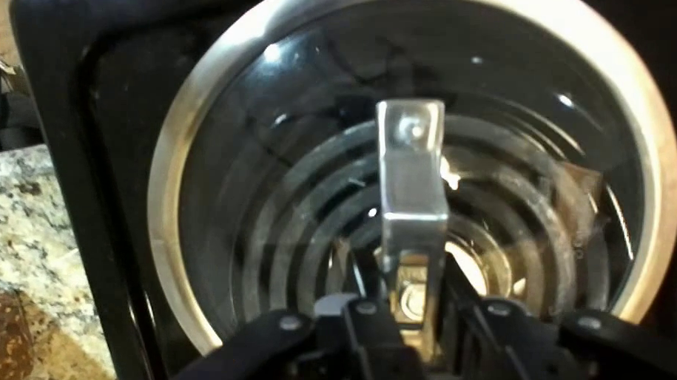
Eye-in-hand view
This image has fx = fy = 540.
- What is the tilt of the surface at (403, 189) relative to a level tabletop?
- 52 degrees
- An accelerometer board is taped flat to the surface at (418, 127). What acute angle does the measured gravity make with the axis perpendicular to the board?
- 10 degrees
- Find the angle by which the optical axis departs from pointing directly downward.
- 10 degrees
